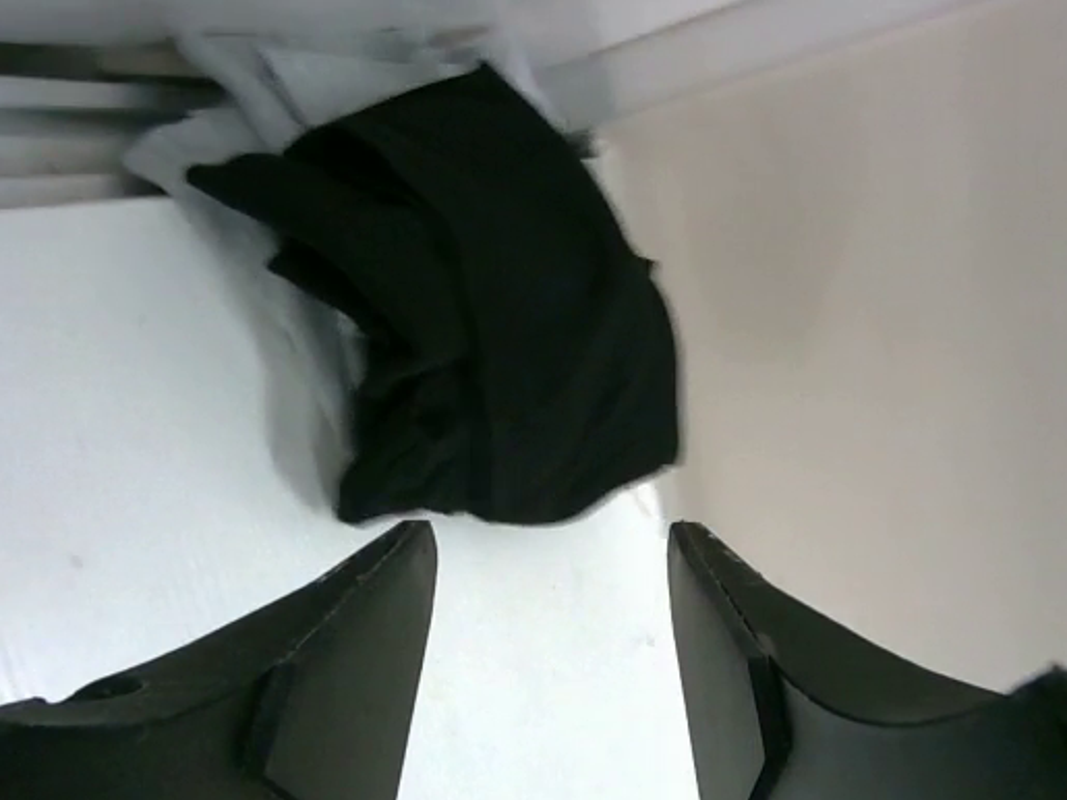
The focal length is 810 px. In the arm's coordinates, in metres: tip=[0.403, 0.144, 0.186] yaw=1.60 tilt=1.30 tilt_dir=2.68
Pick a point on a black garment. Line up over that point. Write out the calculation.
Black garment: at (452, 427)
Where the gripper would land: (55, 552)
Gap right in the picture ≈ 0.106 m
Gap up in the picture ≈ 0.047 m
Picture right, in the arm's axes = (cos(yaw), sin(yaw)) = (cos(1.60), sin(1.60)) = (-0.029, 1.000)
Picture up, in the arm's axes = (-sin(yaw), cos(yaw)) = (-1.000, -0.029)
Move = gap right · picture right + gap up · picture up = 0.106 · (-0.029, 1.000) + 0.047 · (-1.000, -0.029) = (-0.050, 0.105) m
New position = tip + move = (0.403, 0.144) + (-0.050, 0.105) = (0.353, 0.249) m
Length of the move = √((-0.050)² + 0.105²) = 0.116 m
Lined up already (within 0.02 m)? 0.116 ≥ 0.02, so no
